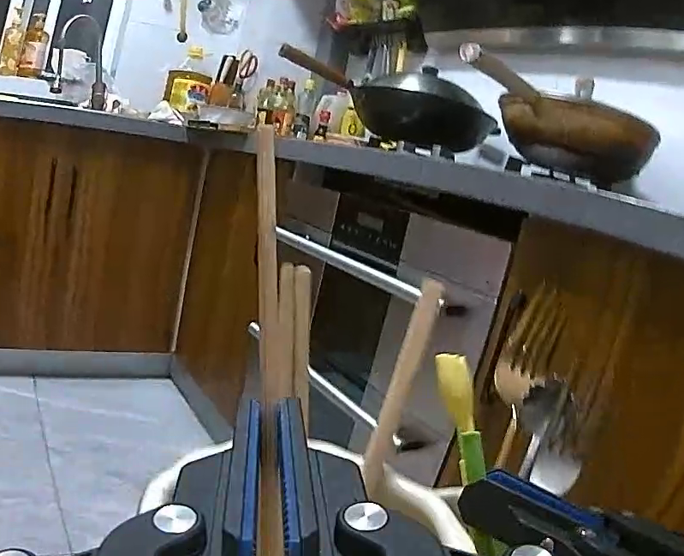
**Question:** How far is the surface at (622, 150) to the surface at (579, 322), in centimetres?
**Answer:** Roughly 39.3 cm.

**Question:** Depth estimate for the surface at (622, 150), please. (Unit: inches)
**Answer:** Estimated at 30.7 in.

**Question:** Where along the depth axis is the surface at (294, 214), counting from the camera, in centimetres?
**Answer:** The surface at (294, 214) sits about 107.1 cm away.

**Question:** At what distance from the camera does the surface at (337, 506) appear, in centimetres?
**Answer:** It's about 8.7 cm away.

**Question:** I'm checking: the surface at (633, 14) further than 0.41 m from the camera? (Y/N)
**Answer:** Y

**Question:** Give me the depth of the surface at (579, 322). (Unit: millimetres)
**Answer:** Around 566 mm.

